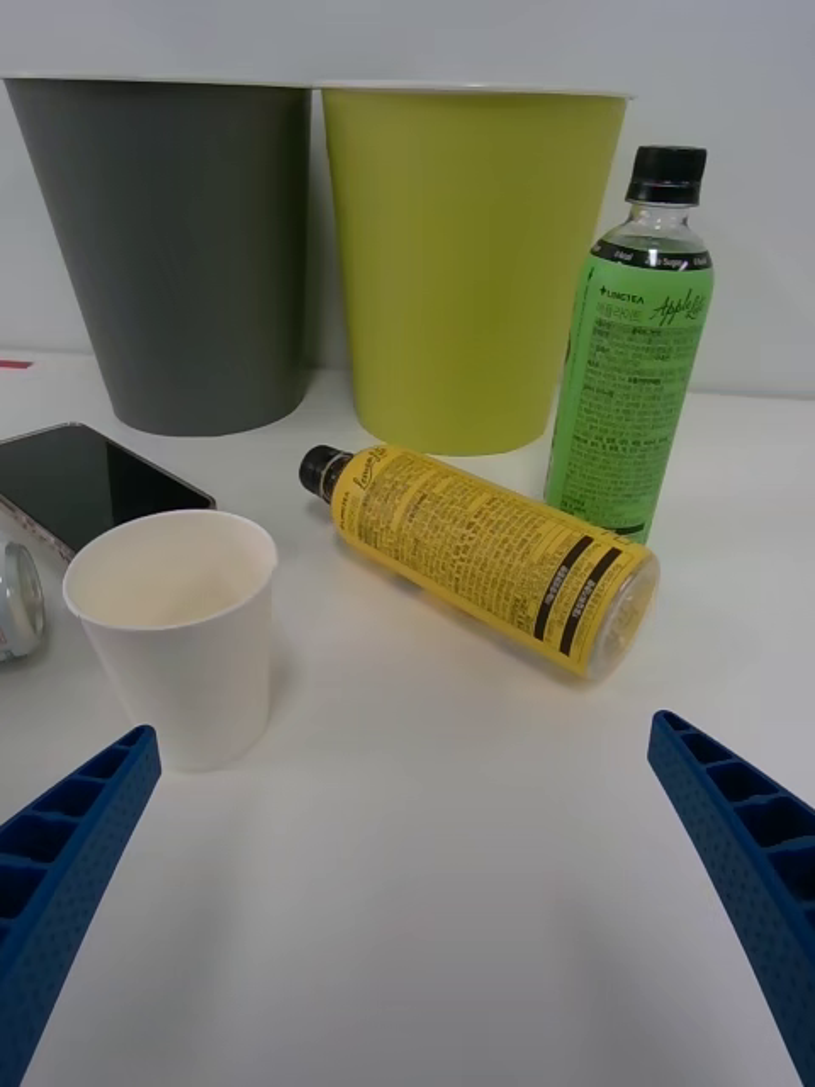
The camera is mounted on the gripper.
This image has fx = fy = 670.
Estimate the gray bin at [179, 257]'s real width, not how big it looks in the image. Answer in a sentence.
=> It measures about 6.6 inches.
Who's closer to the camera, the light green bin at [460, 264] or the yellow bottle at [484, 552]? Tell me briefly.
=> Going with the yellow bottle.
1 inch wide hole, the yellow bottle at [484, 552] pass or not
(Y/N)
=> N
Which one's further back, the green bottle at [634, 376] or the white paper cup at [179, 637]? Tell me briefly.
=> Farther: the green bottle
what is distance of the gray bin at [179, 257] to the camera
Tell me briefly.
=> Depth: 16.8 inches.
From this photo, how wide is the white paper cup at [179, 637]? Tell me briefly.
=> About 2.5 inches across.
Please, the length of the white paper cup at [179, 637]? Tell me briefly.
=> 3.9 inches, roughly.
